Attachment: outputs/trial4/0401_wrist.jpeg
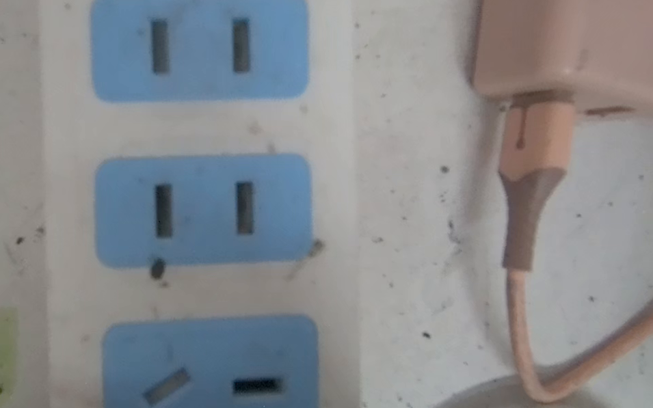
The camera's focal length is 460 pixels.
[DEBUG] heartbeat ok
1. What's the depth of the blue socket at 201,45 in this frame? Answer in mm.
Around 69 millimeters.
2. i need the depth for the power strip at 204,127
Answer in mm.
Around 70 millimeters.
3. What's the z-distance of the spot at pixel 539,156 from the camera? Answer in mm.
Around 118 millimeters.
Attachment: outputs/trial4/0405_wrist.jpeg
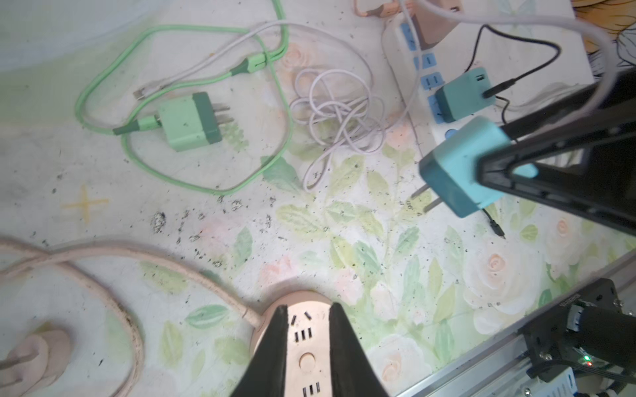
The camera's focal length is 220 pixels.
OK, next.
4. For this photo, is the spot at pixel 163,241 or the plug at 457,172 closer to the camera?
The plug at 457,172.
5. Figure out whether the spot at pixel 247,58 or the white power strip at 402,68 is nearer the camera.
The spot at pixel 247,58.
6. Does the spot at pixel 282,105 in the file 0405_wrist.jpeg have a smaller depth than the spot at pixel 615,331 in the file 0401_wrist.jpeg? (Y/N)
N.
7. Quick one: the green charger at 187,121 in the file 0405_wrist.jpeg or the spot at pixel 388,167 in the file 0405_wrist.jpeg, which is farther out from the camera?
The spot at pixel 388,167 in the file 0405_wrist.jpeg.
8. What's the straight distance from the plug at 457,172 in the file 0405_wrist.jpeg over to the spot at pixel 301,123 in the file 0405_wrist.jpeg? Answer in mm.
Around 166 millimeters.
